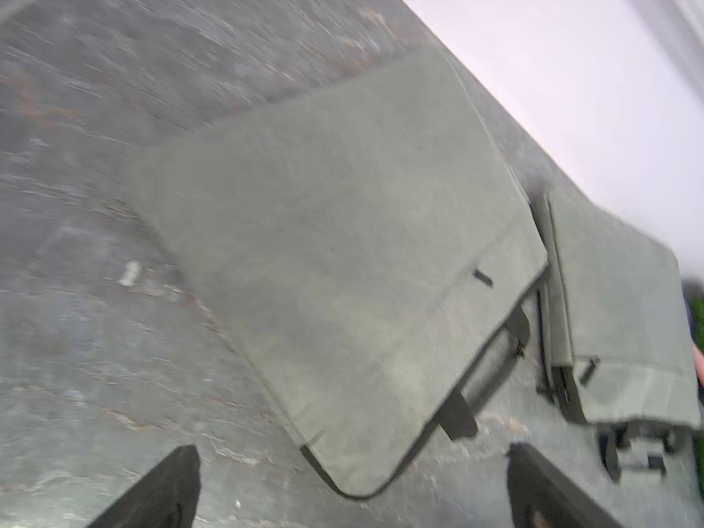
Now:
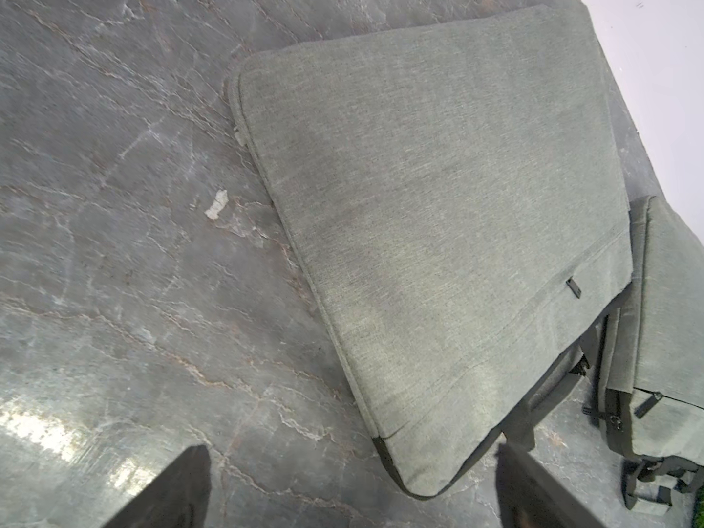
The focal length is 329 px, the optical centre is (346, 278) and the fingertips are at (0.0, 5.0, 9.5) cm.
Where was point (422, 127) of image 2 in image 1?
[296, 176]
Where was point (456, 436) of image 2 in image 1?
[387, 433]
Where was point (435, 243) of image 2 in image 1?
[325, 265]
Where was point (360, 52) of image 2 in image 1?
[231, 131]
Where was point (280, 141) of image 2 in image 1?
[171, 211]
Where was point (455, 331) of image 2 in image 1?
[361, 336]
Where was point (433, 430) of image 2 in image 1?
[358, 430]
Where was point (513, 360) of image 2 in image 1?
[429, 352]
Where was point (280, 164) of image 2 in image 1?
[174, 229]
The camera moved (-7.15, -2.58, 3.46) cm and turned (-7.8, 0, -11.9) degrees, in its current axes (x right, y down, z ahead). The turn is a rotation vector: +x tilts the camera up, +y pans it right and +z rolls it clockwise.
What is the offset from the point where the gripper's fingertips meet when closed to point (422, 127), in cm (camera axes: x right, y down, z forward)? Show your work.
Match in image 1: (296, 176)
Lens distortion: small
Corrected for the turn = (296, 176) rotated by (7.8, 0, 11.9) degrees = (321, 116)
Disparity in x = 321 − 422 = -101 px
Pixels from centre = 321 − 346 = -25 px
Depth = (focal length × move right − pixels from centre × move ahead) ÷ disparity = (329 × (-7.15) − (-25) × 3.46) ÷ (-101) = (-2352.35 − (-86.5)) ÷ (-101) = -2265.85 ÷ (-101) = 22.4 cm
Right of the camera ≈ 5.2 cm
Down from the camera ≈ -9.6 cm
From the fingertips = (right, down, depth) − fingertips = (5.2, -9.6, 22.4) − (0.0, 5.0, 9.5) = (5.2, -14.6, 12.9) cm
Between the fingers? no
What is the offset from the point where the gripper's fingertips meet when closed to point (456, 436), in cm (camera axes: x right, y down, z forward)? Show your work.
Match in image 1: (387, 433)
Lens distortion: small
Corrected for the turn = (387, 433) rotated by (7.8, 0, 11.9) degrees = (358, 386)
Disparity in x = 358 − 456 = -98 px
Pixels from centre = 358 − 346 = 12 px
Depth = (focal length × move right − pixels from centre × move ahead) ÷ disparity = (329 × (-7.15) − 12 × 3.46) ÷ (-98) = (-2352.35 − 41.52) ÷ (-98) = -2393.87 ÷ (-98) = 24.4 cm
Right of the camera ≈ 8.2 cm
Down from the camera ≈ 11.0 cm
From the fingertips = (right, down, depth) − fingertips = (8.2, 11.0, 24.4) − (0.0, 5.0, 9.5) = (8.2, 6.0, 14.9) cm
Between the fingers? no
